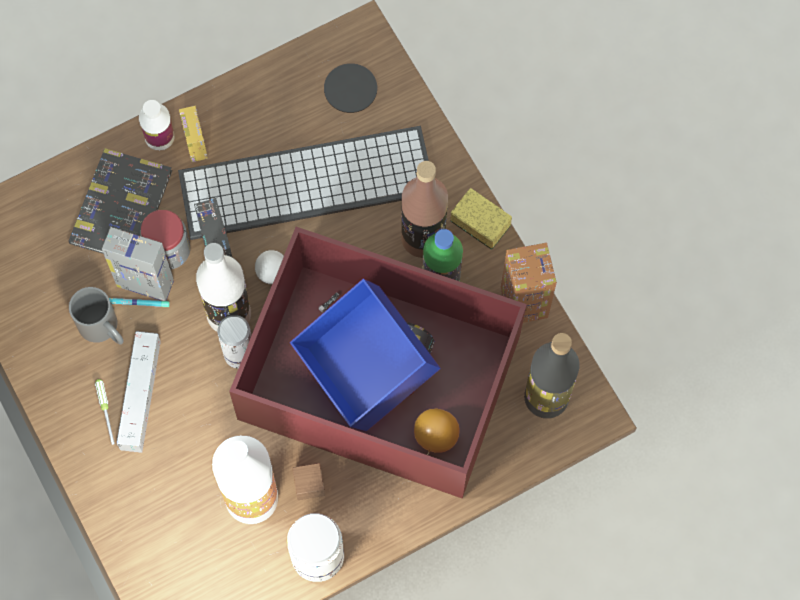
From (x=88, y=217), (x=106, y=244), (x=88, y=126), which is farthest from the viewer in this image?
(x=88, y=126)

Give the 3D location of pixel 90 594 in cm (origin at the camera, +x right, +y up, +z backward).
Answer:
(-62.8, -59.8, -385.3)

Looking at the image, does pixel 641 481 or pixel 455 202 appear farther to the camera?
pixel 641 481

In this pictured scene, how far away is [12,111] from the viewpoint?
13.788 feet

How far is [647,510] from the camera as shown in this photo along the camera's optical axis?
12.847 ft

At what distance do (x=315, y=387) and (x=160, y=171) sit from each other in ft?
1.568

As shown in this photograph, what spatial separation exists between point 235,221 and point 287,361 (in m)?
0.267

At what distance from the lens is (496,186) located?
4150mm

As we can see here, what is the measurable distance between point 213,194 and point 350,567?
69.5 centimetres

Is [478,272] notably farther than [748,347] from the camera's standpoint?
No

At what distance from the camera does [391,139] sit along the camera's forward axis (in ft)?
10.948

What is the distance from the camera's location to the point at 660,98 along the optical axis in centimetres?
422.1

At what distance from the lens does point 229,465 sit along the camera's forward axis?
2.877 meters

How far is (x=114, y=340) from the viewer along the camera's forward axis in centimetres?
320.3

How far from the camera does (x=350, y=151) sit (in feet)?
10.933

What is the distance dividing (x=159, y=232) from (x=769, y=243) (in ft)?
4.974

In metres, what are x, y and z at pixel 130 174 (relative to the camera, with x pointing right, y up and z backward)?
(-0.471, 0.219, -3.317)
